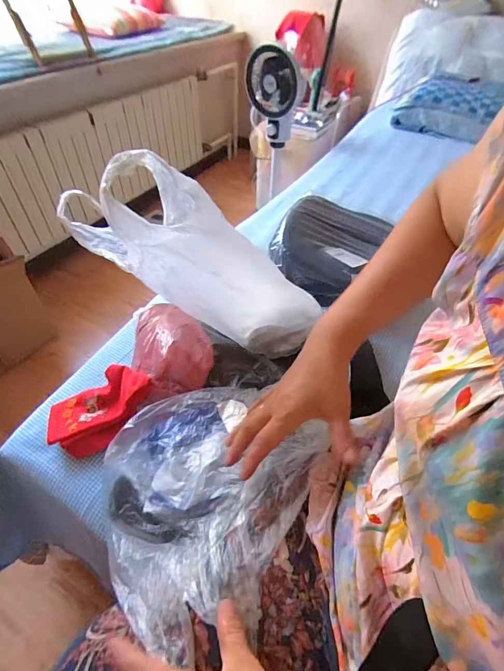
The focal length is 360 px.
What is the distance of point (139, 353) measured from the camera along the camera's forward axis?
57.0cm

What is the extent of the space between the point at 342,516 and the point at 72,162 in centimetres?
175.8

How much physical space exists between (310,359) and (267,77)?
126.6 centimetres

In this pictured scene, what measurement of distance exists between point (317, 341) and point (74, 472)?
1.239 ft

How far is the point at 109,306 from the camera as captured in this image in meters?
1.531

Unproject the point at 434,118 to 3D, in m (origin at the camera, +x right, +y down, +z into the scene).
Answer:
(0.694, -0.828, 1.359)

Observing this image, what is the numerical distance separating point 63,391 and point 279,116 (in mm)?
1264

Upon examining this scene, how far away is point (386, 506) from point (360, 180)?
1.068 metres

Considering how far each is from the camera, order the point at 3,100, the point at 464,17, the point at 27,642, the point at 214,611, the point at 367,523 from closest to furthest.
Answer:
1. the point at 367,523
2. the point at 214,611
3. the point at 27,642
4. the point at 3,100
5. the point at 464,17

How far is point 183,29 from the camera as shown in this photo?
1992 millimetres

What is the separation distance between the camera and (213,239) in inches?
17.31

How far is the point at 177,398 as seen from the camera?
48.7 centimetres

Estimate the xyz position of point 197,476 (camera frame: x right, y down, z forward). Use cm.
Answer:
(-6.3, 16.3, 41.3)

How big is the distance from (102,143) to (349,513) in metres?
1.862

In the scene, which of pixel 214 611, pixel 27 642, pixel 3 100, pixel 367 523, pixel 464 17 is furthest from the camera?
pixel 464 17

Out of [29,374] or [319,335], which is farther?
[29,374]

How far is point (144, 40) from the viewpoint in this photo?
166.7 centimetres

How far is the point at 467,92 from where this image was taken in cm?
132.8

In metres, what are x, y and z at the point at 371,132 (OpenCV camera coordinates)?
(0.477, -0.813, 1.431)

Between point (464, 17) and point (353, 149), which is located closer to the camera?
point (353, 149)

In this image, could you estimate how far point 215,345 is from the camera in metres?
0.518

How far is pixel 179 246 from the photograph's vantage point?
1.375 ft

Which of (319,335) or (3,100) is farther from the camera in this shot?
(3,100)
